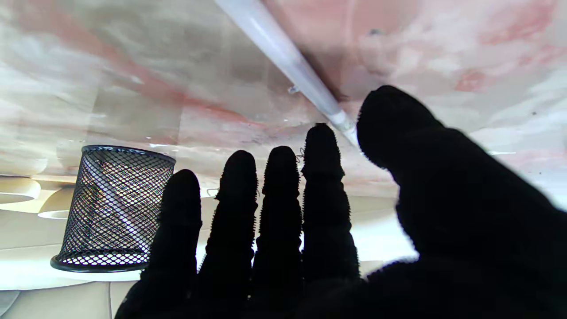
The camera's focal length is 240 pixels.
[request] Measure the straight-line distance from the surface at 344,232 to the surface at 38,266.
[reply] 55.2 cm.
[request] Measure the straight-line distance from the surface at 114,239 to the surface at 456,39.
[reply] 25.6 cm.
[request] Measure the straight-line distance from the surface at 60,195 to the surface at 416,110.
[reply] 62.8 cm.
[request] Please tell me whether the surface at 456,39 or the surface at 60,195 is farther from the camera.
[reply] The surface at 60,195.
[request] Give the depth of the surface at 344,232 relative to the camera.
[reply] 10.4 cm.
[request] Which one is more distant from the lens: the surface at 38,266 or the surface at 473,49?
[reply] The surface at 38,266.
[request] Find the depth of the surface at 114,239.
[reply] 20.5 cm.
